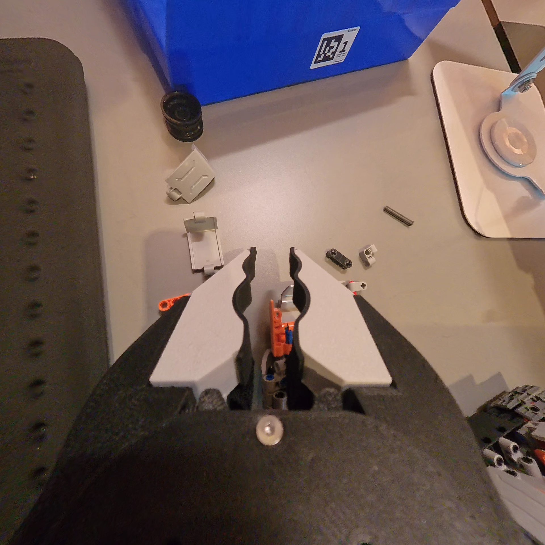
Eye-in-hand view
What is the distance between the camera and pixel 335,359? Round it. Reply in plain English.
7 centimeters, roughly.
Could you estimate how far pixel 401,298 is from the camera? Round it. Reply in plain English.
Maybe 21 centimeters.
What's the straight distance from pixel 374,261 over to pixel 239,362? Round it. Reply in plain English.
About 17 centimeters.
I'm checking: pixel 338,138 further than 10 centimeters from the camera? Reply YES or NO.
YES
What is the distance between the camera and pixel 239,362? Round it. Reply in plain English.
Close to 7 centimeters.
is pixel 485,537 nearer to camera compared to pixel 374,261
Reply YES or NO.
YES
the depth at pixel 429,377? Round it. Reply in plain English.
Estimated at 6 centimeters.
